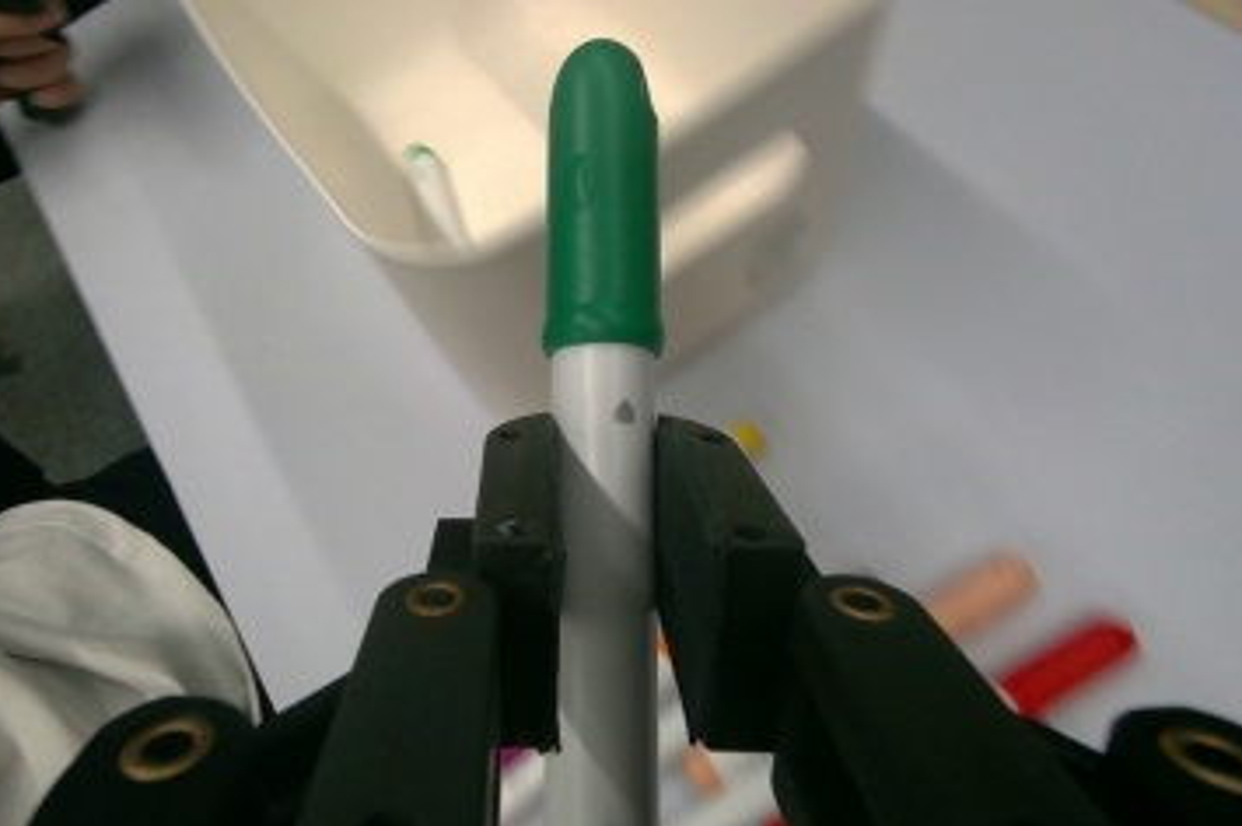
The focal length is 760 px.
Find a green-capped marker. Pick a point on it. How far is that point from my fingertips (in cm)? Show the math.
Where the fingertips would meet: pixel (588, 464), depth ≈ 11.2 cm
Green-capped marker: pixel (603, 120), depth ≈ 10.8 cm
Ahead = object depth - fingertip depth = 10.8 - 11.2 = -0.4 cm
Right of the fingertips ≈ 0.2 cm
Down from the fingertips ≈ -4.9 cm
Straight-line distance = √(ahead² + right² + down²) = √((-0.4)² + 0.2² + (-4.9)²) = 4.9 cm
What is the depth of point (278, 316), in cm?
38.1
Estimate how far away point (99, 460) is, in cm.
121.9
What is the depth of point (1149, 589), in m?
0.257
